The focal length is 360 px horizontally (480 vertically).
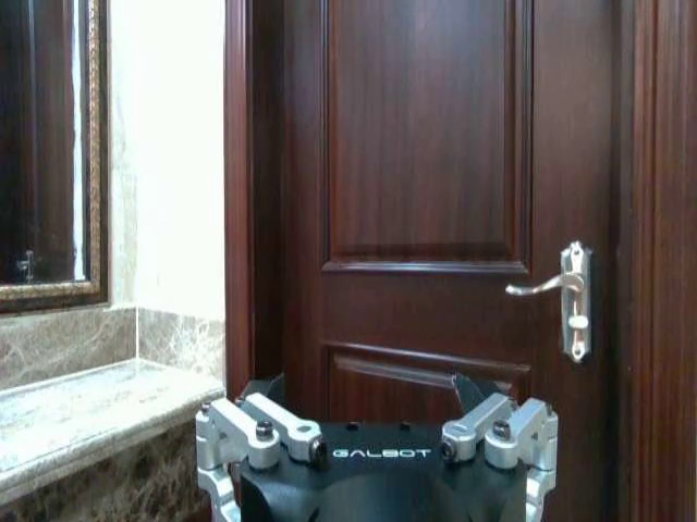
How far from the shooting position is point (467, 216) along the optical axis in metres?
0.697

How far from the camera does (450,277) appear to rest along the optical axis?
71.4cm

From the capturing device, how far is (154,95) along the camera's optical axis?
1.026m

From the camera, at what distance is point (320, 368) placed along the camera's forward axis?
862mm

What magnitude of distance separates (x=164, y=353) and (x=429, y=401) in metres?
0.709

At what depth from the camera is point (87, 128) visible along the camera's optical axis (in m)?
0.915

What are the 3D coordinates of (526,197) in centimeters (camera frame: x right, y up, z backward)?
(31.7, 9.2, -64.6)

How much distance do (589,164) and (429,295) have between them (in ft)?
1.076

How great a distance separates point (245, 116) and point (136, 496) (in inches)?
25.18

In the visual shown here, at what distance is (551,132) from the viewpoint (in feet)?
2.051

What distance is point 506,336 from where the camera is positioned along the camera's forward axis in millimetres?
662

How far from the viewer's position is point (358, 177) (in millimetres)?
810

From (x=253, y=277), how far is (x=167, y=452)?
1.086ft

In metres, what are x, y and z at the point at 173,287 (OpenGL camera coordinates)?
(-0.493, -0.048, -0.968)

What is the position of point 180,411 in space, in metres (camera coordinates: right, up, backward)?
(-0.366, -0.234, -0.743)

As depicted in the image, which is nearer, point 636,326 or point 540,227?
point 636,326

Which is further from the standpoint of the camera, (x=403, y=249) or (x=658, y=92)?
(x=403, y=249)

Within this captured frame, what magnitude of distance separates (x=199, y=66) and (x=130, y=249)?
0.447 metres

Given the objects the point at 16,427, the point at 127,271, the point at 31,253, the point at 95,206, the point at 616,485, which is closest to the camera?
the point at 616,485

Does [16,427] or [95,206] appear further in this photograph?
[95,206]

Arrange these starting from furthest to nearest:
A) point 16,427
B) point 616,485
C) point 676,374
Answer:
point 16,427, point 616,485, point 676,374

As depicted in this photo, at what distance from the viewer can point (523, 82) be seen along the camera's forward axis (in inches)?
25.44

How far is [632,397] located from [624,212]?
196 mm
